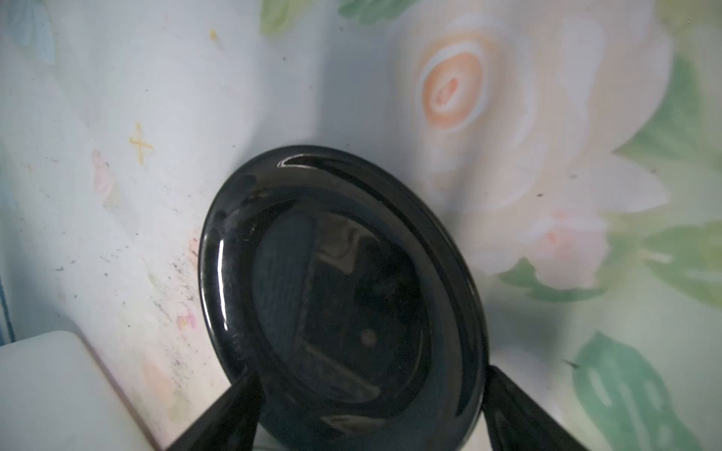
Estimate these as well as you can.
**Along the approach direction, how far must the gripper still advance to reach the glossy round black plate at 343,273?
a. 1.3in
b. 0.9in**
a

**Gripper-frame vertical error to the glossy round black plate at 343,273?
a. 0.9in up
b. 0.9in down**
a

